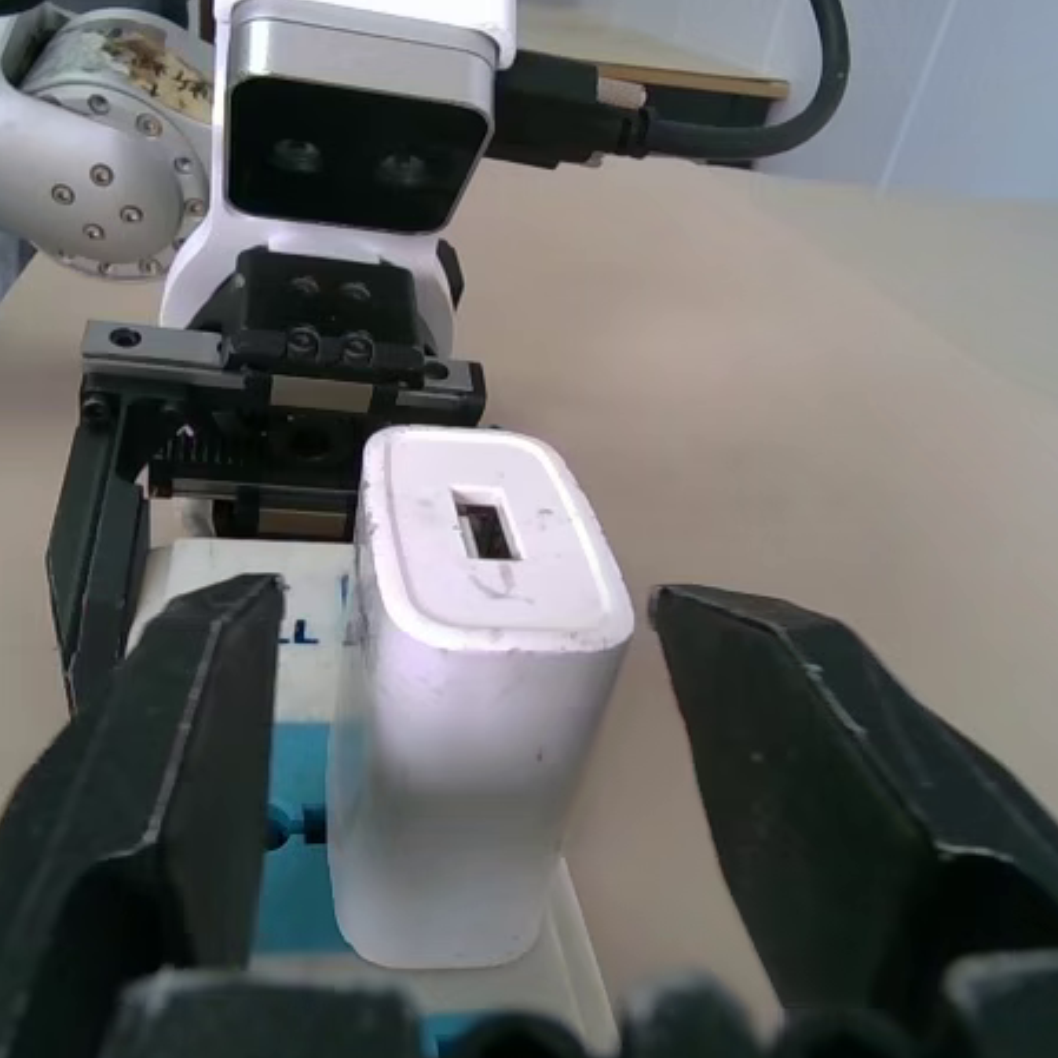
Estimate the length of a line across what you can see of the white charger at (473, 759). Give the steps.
True size ≈ 6.3 cm
Opposite edges: (450, 967), (511, 435)
Size in pixels = sqrt((511 - 450)^2 + (967 - 435)^2) = 535 px
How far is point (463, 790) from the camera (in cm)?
9.1
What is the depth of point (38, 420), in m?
0.262
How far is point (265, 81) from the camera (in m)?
0.134
